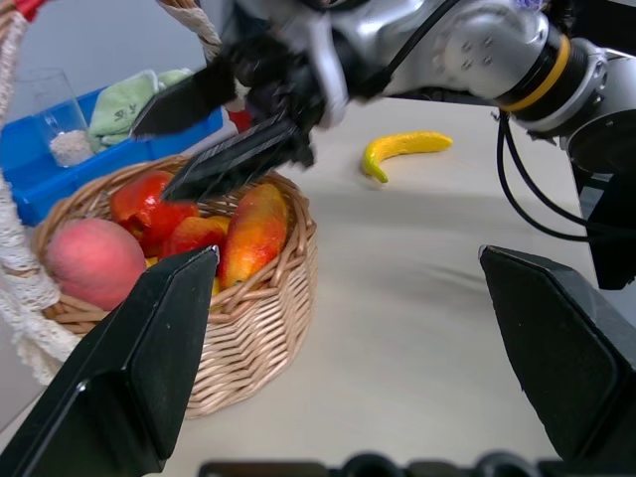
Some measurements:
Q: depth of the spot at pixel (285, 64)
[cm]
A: 20.8 cm, roughly.
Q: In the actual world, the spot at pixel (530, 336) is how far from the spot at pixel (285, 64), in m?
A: roughly 0.182 m
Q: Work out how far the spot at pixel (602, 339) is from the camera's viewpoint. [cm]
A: It's 6.1 cm away.
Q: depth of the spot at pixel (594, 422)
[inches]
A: Its depth is about 2.4 in.
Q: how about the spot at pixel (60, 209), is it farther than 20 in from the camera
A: Nope
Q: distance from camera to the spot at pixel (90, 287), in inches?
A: Around 9.0 in.
